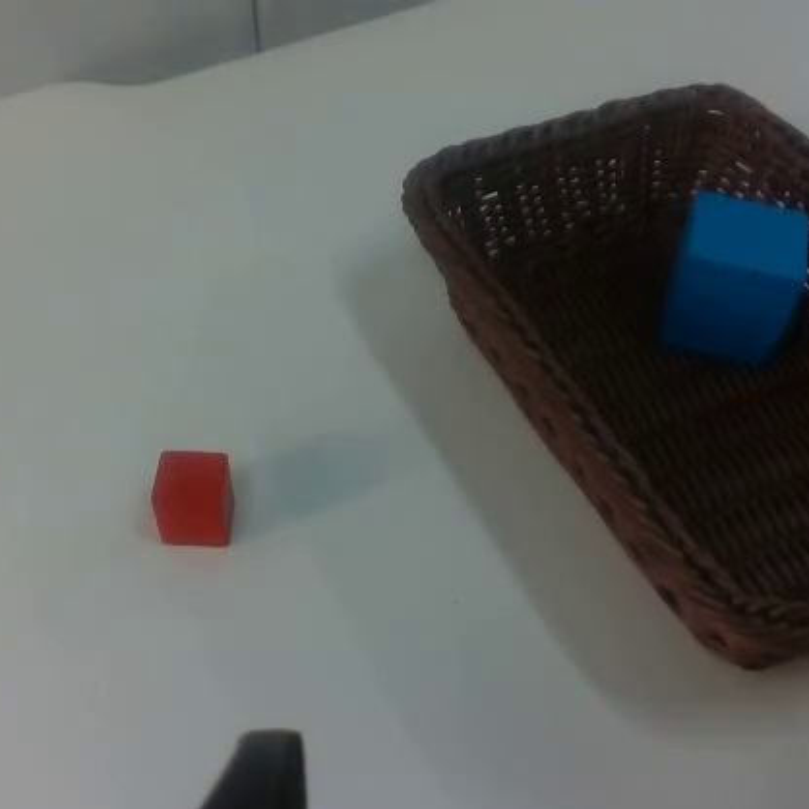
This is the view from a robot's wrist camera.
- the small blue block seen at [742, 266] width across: 5.2 cm
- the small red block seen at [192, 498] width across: 3.1 cm
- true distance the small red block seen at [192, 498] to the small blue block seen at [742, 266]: 24.9 cm
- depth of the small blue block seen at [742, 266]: 50.2 cm
